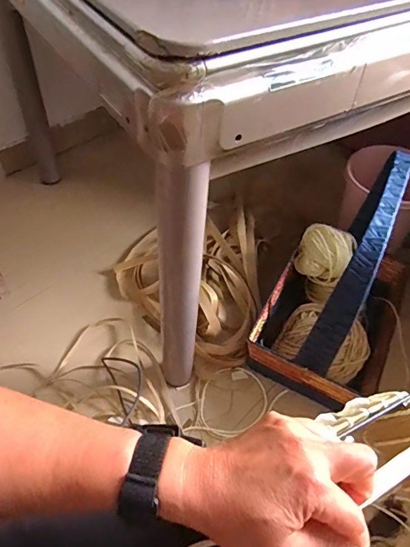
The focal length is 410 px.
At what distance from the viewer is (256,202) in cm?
143.0

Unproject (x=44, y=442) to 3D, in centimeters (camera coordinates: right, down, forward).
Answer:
(-11.1, 11.6, 28.8)

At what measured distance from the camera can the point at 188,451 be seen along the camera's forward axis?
29.8cm

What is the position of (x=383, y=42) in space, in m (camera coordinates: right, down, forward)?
(0.223, -0.289, 0.512)

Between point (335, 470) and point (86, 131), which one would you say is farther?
point (86, 131)

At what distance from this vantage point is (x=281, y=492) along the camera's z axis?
26.1 cm

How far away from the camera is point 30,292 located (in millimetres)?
1117

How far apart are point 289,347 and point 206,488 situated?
713 millimetres

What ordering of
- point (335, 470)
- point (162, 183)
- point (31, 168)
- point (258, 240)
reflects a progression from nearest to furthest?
point (335, 470) → point (162, 183) → point (258, 240) → point (31, 168)

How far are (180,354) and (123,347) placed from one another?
19.5 centimetres

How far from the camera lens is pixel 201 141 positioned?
0.44 meters

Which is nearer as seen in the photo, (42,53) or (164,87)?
(164,87)

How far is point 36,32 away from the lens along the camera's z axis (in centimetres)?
116.7

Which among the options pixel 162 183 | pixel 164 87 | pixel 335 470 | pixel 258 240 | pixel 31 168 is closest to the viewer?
pixel 335 470

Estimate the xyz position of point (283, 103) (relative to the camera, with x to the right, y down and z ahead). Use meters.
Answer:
(0.088, -0.193, 0.461)

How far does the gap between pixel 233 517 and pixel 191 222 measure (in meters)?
0.38

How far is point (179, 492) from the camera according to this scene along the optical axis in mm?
272

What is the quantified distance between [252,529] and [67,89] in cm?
144.7

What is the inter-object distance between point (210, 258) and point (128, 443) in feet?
2.80

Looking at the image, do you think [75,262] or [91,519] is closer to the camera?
[91,519]

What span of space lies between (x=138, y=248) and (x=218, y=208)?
0.31 meters

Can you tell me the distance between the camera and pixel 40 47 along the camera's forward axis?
1.21 meters

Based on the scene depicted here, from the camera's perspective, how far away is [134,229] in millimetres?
1252
